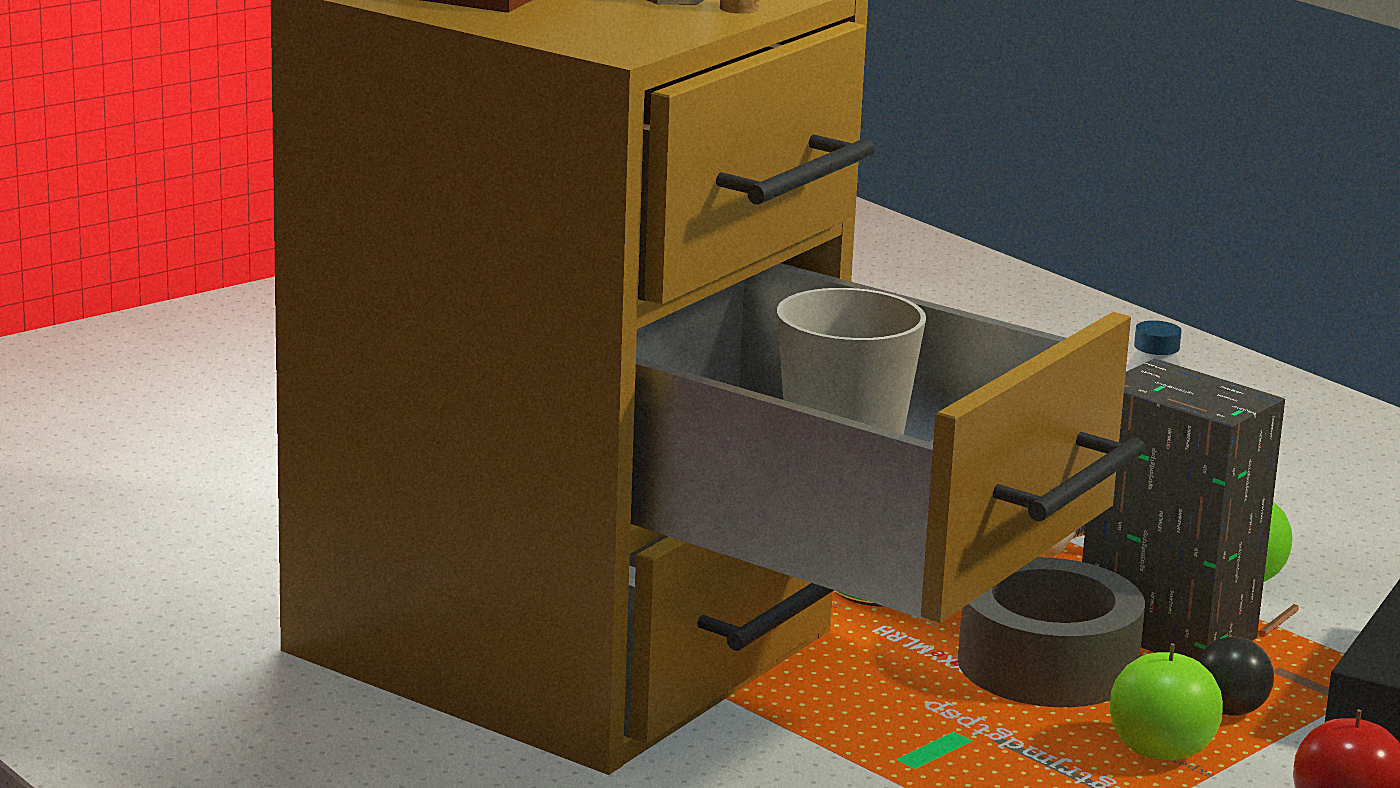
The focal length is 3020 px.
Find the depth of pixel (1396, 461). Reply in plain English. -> Seen from the camera, pixel (1396, 461) lies at a depth of 2.2 metres.
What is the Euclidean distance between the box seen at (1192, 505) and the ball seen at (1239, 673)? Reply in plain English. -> The direct distance between the box seen at (1192, 505) and the ball seen at (1239, 673) works out to 0.1 metres.
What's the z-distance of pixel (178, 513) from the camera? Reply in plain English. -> The estimated depth of pixel (178, 513) from the camera is 2.0 metres.
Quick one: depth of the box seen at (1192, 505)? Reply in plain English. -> The box seen at (1192, 505) appears at a camera distance of 1.8 metres.
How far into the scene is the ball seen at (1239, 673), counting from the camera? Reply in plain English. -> The ball seen at (1239, 673) sits 1.8 metres from the camera.
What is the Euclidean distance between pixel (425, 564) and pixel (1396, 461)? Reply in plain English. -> Measured in 3D, the distance from pixel (425, 564) to pixel (1396, 461) is 0.8 metres.
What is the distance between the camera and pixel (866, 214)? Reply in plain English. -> The distance from the camera to pixel (866, 214) is 2.7 metres.
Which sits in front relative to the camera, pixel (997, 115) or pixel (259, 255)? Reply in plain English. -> Out of pixel (997, 115) and pixel (259, 255), closest to the camera is pixel (259, 255).
